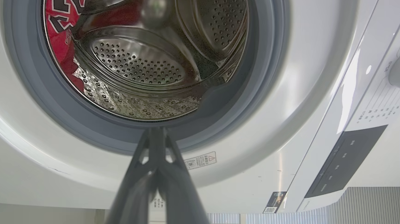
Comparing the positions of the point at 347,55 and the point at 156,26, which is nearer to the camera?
the point at 347,55

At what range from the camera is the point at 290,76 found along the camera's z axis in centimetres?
31.7

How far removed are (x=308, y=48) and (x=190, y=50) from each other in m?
0.424

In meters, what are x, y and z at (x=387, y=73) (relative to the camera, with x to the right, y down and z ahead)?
(0.233, -0.048, 0.321)

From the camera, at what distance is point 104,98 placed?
611 millimetres

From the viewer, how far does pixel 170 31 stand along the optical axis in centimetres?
63.9

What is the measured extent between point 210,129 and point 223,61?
390mm

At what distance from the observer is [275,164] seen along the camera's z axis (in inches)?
14.99

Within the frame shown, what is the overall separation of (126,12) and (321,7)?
0.486m

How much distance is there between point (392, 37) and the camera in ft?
0.958

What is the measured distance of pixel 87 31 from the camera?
61.4cm

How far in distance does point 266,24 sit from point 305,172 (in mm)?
252

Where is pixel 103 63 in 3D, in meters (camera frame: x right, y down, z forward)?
(-0.297, -0.151, 0.673)

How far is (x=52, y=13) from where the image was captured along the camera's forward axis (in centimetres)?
34.6

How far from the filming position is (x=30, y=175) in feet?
1.126

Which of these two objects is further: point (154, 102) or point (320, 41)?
point (154, 102)
